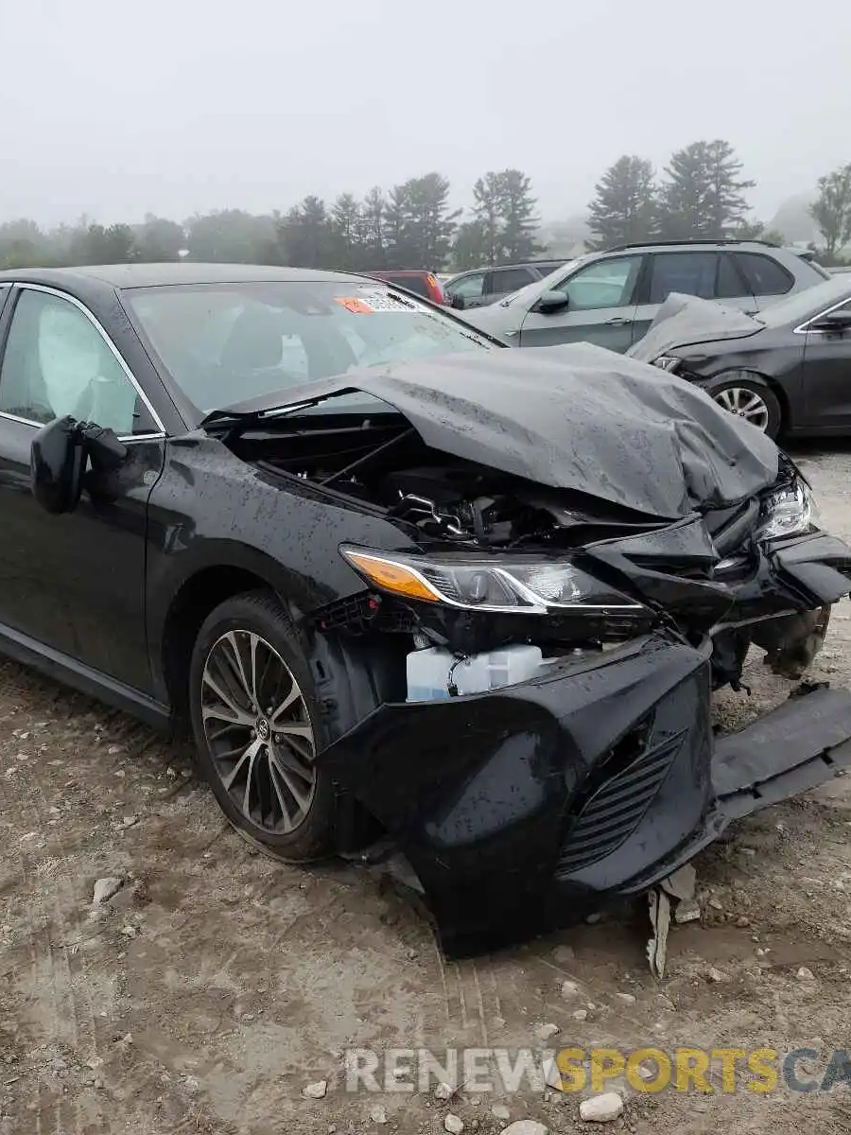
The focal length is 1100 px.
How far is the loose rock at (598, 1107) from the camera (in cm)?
218.8
